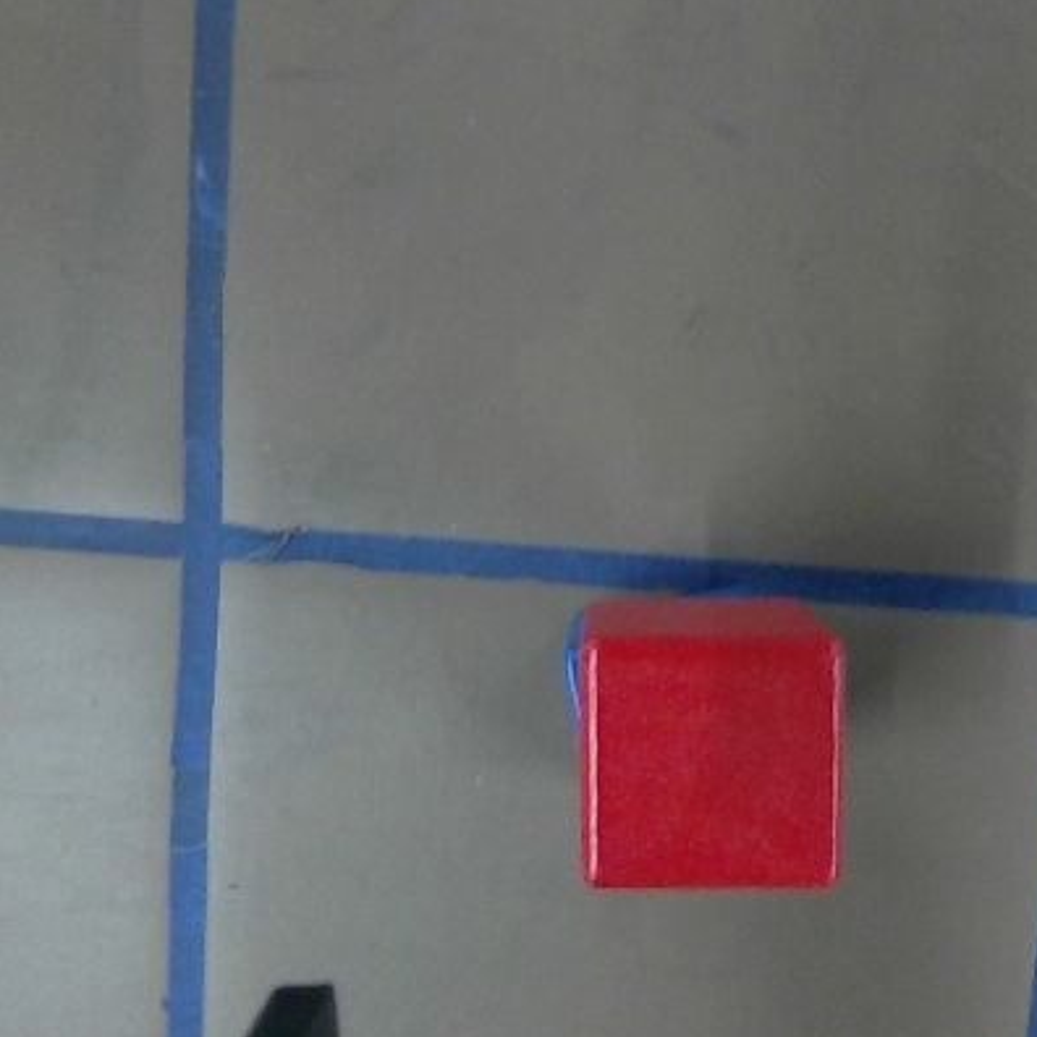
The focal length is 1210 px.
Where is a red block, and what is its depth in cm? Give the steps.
Position in the image: (713, 697)
Edges: (582, 743), (841, 743)
Apparent span = 841 - 582 = 259 px
Actual span: about 4.9 cm
Depth = focal length * actual span / apparent span = 1210 * 4.9 / 259 = 22.9 cm
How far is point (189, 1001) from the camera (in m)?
0.334
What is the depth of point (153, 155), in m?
0.305
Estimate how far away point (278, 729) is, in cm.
32.4
